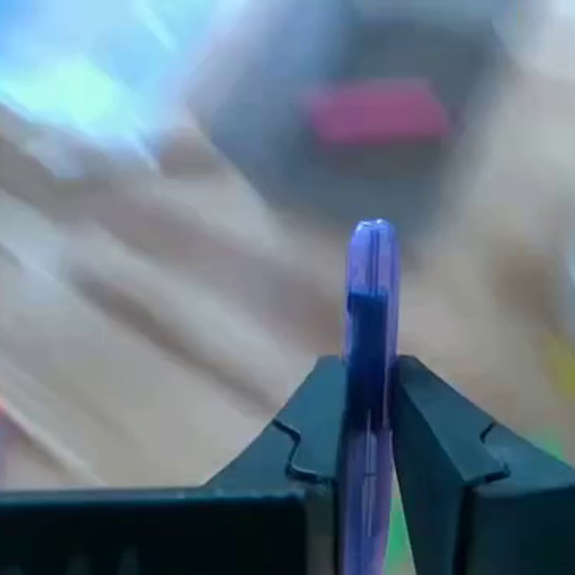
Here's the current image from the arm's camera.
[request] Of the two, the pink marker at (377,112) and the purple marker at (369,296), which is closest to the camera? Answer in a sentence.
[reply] Checking the pink marker at (377,112) against the purple marker at (369,296), the one with less depth is the purple marker.
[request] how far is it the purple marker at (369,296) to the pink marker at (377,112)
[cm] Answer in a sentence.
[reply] The purple marker at (369,296) and the pink marker at (377,112) sit about 28.9 centimeters from each other.
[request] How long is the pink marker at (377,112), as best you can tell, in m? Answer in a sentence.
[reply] At full length, the pink marker at (377,112) measures close to 0.093 meters.
